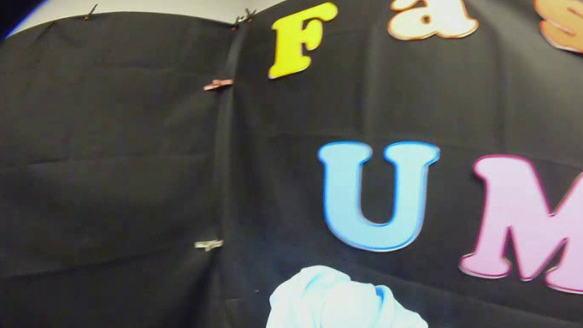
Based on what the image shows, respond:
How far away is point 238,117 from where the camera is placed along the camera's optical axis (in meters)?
1.08

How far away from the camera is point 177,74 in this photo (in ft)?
3.34

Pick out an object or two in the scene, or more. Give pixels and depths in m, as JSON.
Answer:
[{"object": "black booth wall", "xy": [112, 212], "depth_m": 0.807}]

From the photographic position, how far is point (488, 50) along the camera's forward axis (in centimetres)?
49.3

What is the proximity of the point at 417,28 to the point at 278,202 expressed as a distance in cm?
74.4

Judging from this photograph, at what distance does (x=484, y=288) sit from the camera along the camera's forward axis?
0.47 meters

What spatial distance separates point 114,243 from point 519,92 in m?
1.25

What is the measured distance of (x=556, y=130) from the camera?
1.282 feet

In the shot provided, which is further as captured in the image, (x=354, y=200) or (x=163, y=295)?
(x=163, y=295)

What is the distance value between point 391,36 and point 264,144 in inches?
22.30

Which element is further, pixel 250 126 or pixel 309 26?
pixel 250 126

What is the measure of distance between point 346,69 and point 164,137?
0.67 m

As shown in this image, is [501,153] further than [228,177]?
No

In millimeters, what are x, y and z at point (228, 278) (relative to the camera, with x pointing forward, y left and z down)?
(1032, 273, 513)

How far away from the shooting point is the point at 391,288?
0.63 m

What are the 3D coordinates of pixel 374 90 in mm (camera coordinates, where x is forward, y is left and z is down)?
(696, -205, -231)

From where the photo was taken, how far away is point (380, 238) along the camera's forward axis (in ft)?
2.18

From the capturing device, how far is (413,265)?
1.960ft
